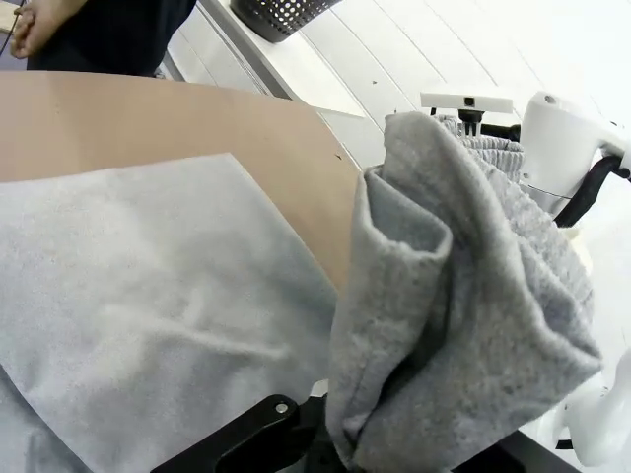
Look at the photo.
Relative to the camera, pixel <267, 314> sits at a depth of 290 millimetres.
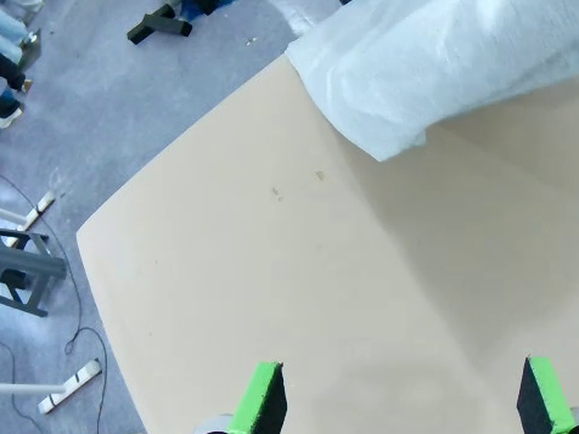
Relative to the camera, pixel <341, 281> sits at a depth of 463 millimetres.
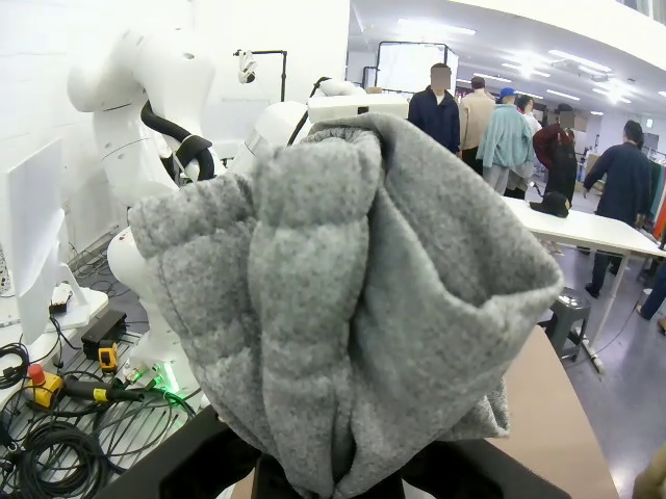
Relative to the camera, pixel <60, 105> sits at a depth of 2127 millimetres.
